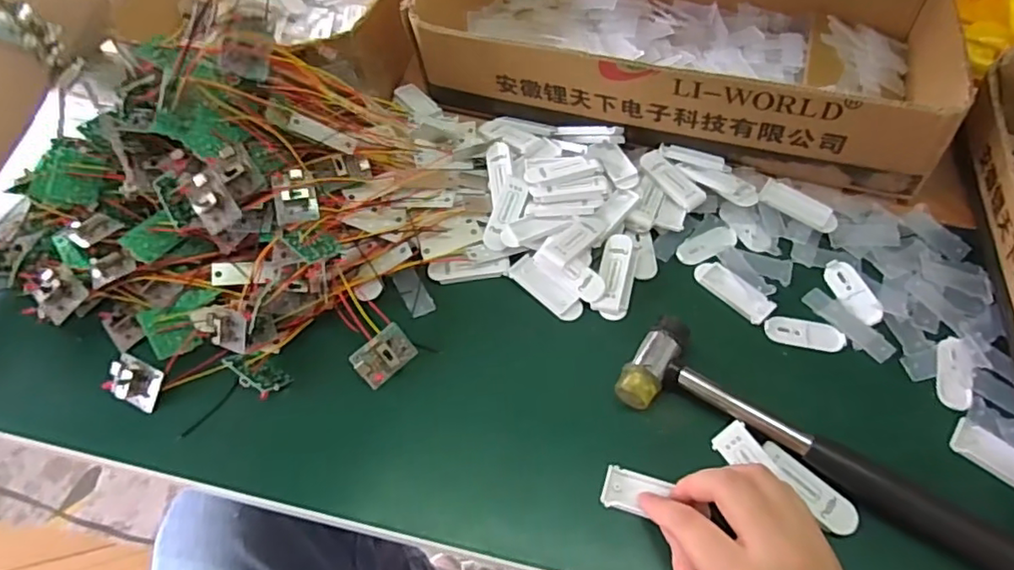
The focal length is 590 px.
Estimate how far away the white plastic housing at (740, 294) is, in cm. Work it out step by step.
Edges: (699, 265), (768, 317)
Actual span ≈ 6.0 cm
Span in the image = √((768 − 699)² + (317 − 265)²) = 86 px
Depth = focal length × actual span ÷ span in the image = 590 × 6.0 ÷ 86 = 41.2 cm
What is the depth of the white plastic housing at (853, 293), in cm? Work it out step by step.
Edges: (829, 262), (876, 324)
Actual span ≈ 5.4 cm
Span in the image = √((876 − 829)² + (324 − 262)²) = 78 px
Depth = focal length × actual span ÷ span in the image = 590 × 5.4 ÷ 78 = 40.8 cm
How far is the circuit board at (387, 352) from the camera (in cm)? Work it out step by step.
Edges: (359, 375), (407, 336)
Actual span ≈ 4.0 cm
Span in the image = √((407 − 359)² + (375 − 336)²) = 62 px
Depth = focal length × actual span ÷ span in the image = 590 × 4.0 ÷ 62 = 38.1 cm
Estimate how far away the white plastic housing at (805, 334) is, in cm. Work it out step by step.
Edges: (763, 326), (847, 342)
Actual span ≈ 5.6 cm
Span in the image = √((847 − 763)² + (342 − 326)²) = 86 px
Depth = focal length × actual span ÷ span in the image = 590 × 5.6 ÷ 86 = 38.4 cm
